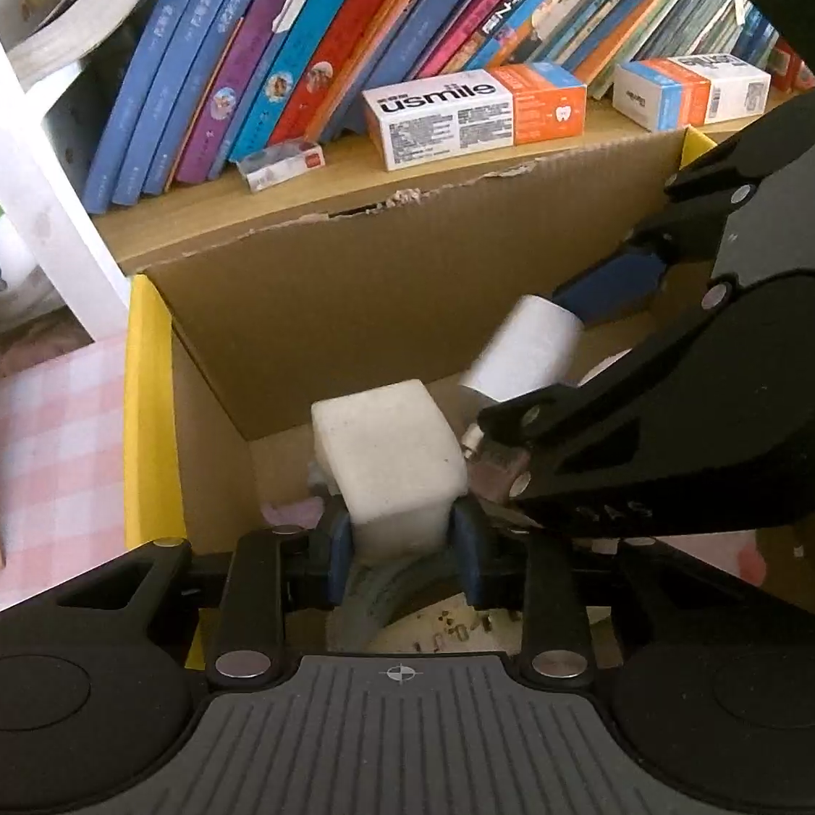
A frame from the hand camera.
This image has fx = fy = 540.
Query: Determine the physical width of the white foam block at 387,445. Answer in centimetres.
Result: 3.5 centimeters.
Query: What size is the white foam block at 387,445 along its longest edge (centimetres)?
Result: 5.1 centimeters.
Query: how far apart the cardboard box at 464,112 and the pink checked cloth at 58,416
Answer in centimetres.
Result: 32.0 centimeters.
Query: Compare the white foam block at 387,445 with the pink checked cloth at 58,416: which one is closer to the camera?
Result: The white foam block.
